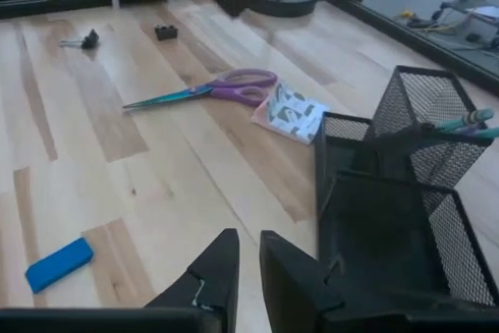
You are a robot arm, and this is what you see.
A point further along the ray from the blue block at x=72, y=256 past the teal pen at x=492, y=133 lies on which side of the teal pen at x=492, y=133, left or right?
right
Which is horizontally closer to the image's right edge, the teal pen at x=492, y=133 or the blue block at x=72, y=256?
the teal pen
